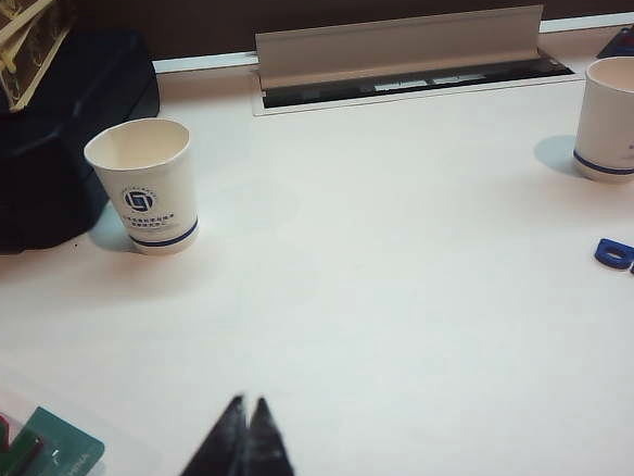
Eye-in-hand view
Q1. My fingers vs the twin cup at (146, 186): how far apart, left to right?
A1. left: 9.4 cm

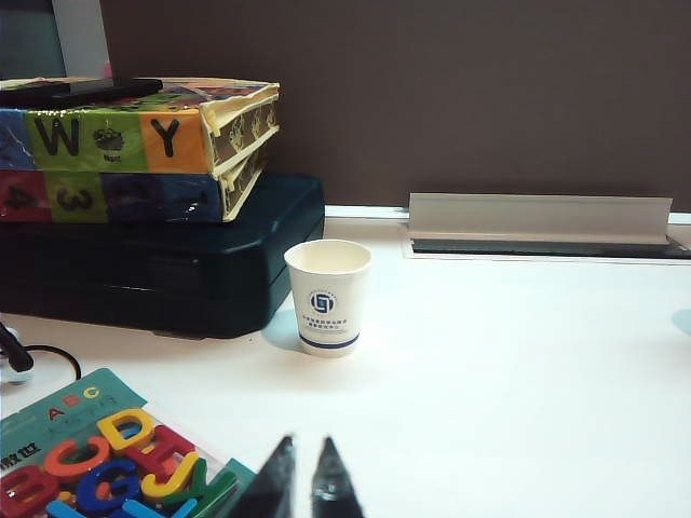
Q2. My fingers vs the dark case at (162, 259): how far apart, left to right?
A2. left: 15.8 cm

